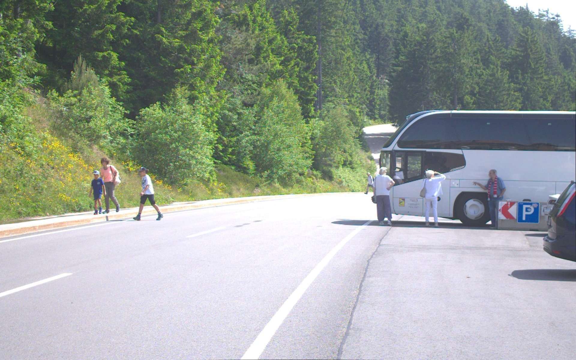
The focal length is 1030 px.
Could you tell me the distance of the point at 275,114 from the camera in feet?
226

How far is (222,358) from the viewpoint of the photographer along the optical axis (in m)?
8.24

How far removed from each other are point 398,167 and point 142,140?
21415 mm

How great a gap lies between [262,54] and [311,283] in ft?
188

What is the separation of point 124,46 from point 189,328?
47.2 m

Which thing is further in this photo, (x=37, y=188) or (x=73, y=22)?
(x=73, y=22)

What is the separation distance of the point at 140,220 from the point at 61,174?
271 inches

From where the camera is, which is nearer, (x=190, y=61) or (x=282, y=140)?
(x=190, y=61)

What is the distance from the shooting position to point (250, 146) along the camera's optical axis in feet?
218

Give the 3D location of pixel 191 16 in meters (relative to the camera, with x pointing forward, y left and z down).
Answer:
(57.72, 5.29, -8.94)

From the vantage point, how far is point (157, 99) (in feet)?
195

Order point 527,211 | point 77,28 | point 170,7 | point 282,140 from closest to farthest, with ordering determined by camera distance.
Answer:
point 527,211
point 77,28
point 170,7
point 282,140

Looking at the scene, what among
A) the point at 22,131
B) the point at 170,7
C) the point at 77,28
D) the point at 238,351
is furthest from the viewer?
the point at 170,7

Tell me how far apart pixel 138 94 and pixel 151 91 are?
167 centimetres

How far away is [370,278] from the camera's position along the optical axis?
47.2 ft

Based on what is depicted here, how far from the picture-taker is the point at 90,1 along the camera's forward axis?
54527 millimetres

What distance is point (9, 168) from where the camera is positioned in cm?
3119

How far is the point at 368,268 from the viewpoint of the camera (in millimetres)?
15907

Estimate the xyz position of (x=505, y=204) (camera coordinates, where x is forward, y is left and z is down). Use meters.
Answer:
(28.53, -6.08, 0.78)

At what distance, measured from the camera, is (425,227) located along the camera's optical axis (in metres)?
28.4

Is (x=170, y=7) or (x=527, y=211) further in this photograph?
(x=170, y=7)

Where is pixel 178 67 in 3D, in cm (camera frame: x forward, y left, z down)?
(5837, 611, -614)

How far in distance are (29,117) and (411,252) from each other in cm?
1960
